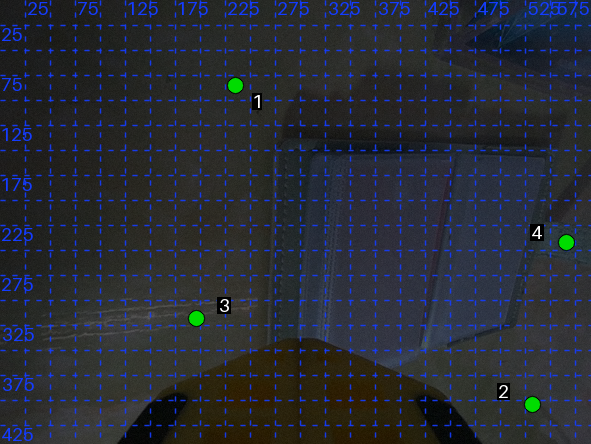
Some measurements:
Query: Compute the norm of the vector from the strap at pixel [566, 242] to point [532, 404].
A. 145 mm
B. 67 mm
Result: A.
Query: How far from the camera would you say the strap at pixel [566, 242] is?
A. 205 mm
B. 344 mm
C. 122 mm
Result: A.
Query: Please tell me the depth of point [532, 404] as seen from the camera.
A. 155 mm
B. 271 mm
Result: B.
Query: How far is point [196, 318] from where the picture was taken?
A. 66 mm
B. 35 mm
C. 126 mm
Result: C.
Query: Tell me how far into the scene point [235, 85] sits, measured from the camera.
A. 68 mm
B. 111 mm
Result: B.
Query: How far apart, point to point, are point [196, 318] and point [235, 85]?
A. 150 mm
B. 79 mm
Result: B.
